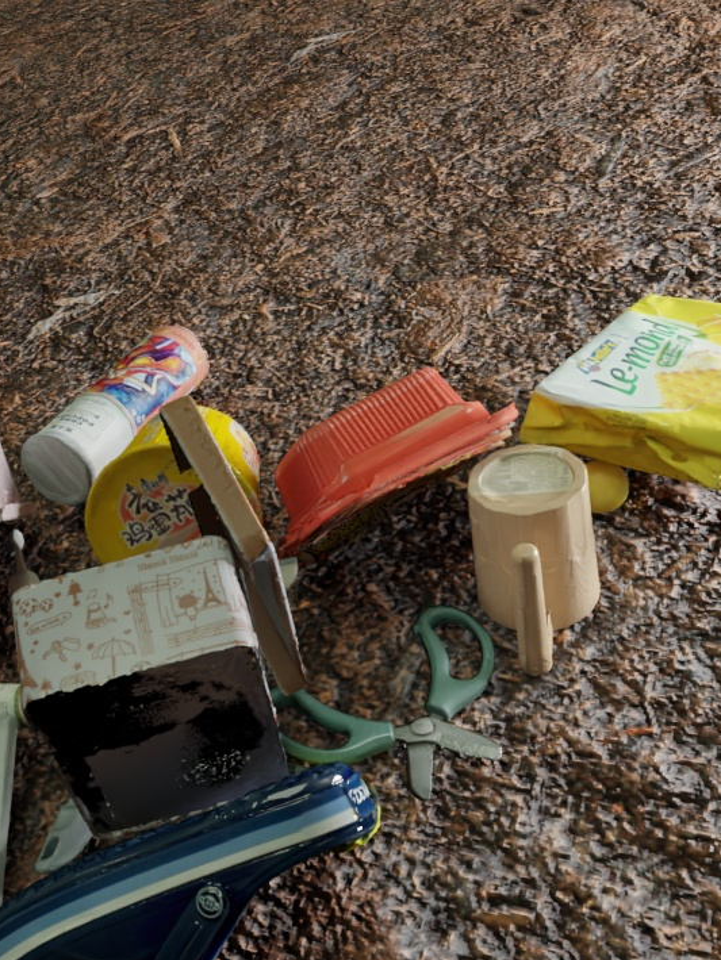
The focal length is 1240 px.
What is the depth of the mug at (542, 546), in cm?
84.0
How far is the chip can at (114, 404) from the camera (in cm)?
112.0
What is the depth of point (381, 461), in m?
0.870
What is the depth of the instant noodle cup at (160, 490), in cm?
97.9
